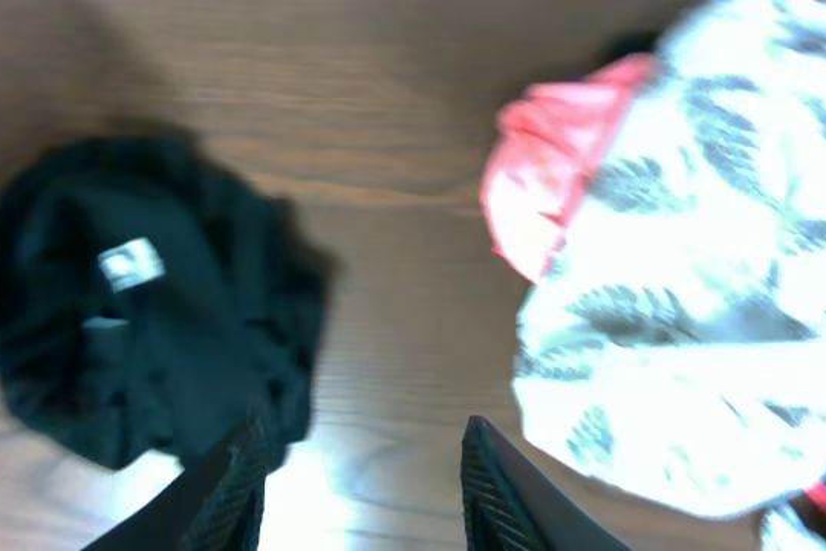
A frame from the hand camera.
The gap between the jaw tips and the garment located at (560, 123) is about 32.6 centimetres.
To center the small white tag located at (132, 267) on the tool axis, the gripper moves 15.8 centimetres left and 6.4 centimetres down.
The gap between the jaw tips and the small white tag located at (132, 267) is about 28.9 centimetres.
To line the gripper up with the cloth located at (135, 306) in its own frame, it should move 15.1 centimetres left and 8.4 centimetres down.
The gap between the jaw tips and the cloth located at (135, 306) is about 27.5 centimetres.
